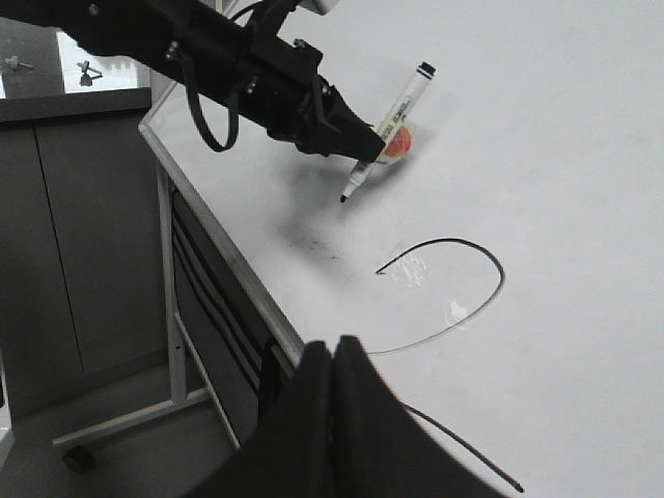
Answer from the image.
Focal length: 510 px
Please tell me the depth of pixel (33, 115) as seen from the camera.
a: 742.8 cm
b: 175.0 cm
c: 360.6 cm
d: 85.0 cm
d
Please tell me the depth of pixel (472, 479) as seen from the camera.
a: 0.7 cm
b: 3.0 cm
c: 6.4 cm
d: 1.4 cm
c
Please tell me the depth of pixel (171, 61) as seen from the camera.
a: 66.6 cm
b: 131.8 cm
c: 33.6 cm
c
Please tell me the depth of pixel (459, 90) as seen from the camera.
a: 21.8 cm
b: 45.2 cm
c: 193.8 cm
d: 93.6 cm
b
Please tell me the depth of pixel (337, 406) as seen from the camera.
a: 13.4 cm
b: 9.0 cm
b
